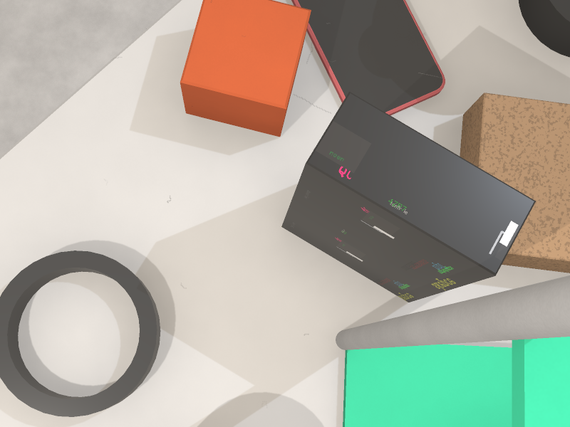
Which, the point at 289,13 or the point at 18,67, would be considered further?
the point at 18,67

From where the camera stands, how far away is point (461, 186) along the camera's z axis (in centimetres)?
34.7

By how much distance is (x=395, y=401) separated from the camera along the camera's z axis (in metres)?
0.492

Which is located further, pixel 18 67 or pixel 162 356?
pixel 18 67

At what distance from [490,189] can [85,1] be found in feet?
3.913

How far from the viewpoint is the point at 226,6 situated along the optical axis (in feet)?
1.549

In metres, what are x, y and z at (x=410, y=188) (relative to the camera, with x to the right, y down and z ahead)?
(0.053, -0.011, 0.346)

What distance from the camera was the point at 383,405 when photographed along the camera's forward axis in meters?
0.491

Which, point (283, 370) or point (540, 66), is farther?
point (540, 66)

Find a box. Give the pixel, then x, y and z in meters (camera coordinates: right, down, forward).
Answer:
(402, 206), at (0.050, -0.003, 0.344)

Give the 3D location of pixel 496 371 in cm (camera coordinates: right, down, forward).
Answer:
(13.0, 9.8, 49.9)

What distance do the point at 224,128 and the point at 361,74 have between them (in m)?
0.096

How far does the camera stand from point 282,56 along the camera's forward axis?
1.538ft

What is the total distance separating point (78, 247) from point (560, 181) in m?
0.297

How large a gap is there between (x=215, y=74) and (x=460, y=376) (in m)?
0.235

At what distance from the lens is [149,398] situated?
0.491 meters

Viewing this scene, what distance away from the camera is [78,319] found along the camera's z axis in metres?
0.497

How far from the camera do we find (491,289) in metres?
0.517
